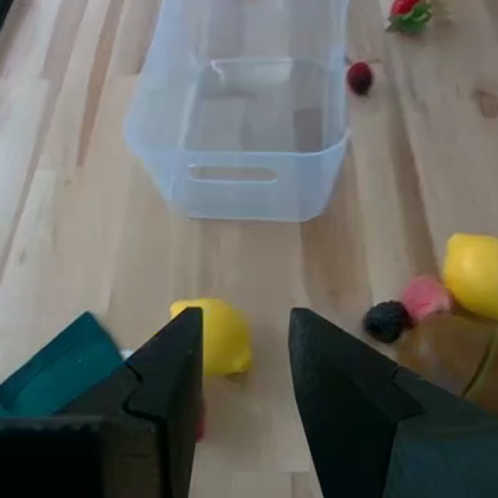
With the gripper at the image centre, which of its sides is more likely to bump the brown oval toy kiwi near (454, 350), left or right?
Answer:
right
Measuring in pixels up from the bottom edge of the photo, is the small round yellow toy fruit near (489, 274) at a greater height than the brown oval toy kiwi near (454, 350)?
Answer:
yes
